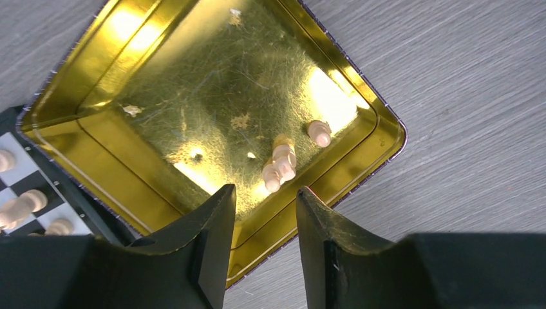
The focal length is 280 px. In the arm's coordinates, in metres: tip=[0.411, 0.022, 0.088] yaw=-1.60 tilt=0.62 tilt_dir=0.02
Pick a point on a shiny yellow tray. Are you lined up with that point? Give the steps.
Shiny yellow tray: at (194, 80)
Where the gripper would land if it went straight down: (268, 158)
Gap right in the image: about -0.053 m
Gap up in the image: about 0.058 m
Image right, in the arm's axes = (cos(yaw), sin(yaw)) = (cos(-1.60), sin(-1.60)) = (-0.029, -1.000)
Image up, in the arm's axes = (-sin(yaw), cos(yaw)) = (1.000, -0.029)
Move = gap right * image right + gap up * image up = -0.053 * (-0.029, -1.000) + 0.058 * (1.000, -0.029) = (0.060, 0.051) m
Goal = tip + move = (0.411, 0.022) + (0.060, 0.051) = (0.471, 0.073) m
Distance to move = sqrt(0.060^2 + 0.051^2) = 0.079 m
Lined up (within 0.02 m)? 0.079 >= 0.02, so no
